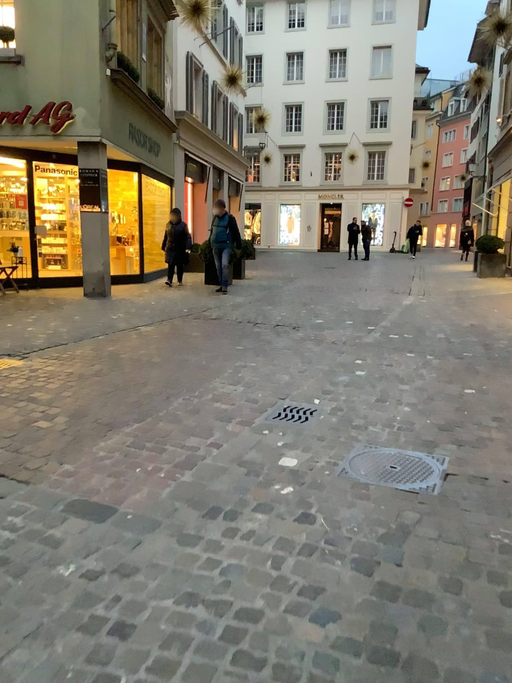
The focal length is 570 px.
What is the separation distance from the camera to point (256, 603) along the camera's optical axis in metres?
1.89

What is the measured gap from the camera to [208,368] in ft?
16.2

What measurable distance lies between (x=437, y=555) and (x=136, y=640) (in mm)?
1163

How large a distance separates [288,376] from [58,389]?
6.00 feet

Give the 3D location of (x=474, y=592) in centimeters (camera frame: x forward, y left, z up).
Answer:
(196, -76, -89)

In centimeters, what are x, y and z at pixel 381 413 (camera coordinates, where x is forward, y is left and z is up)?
(390, -87, -55)

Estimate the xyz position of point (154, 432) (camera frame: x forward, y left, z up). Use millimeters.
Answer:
(3465, 613, -600)

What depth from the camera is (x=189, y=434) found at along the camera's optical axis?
11.3 feet

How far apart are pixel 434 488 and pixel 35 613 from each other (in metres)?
1.84

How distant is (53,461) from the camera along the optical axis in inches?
119

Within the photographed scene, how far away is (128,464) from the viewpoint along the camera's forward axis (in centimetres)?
300

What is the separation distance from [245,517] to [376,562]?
2.00 ft

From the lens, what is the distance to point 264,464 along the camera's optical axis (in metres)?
3.05

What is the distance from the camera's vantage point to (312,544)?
226 centimetres

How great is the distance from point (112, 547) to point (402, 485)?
141 centimetres

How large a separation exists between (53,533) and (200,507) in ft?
2.06

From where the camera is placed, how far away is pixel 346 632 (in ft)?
5.78

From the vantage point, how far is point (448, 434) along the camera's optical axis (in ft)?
11.4
